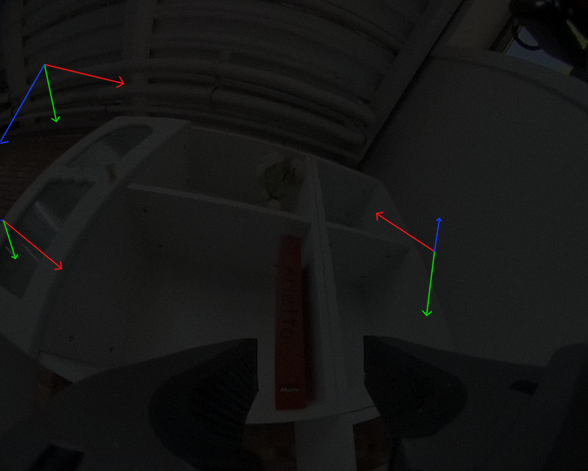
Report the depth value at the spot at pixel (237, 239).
16.1 inches.

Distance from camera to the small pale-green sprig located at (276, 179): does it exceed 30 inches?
No.

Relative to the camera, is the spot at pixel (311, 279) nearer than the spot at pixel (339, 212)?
Yes.

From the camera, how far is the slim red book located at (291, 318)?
8.8 inches.

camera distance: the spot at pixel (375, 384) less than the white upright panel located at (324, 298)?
Yes.

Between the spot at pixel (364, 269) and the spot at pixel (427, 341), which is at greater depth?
The spot at pixel (364, 269).

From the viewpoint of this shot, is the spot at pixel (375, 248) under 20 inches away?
Yes.

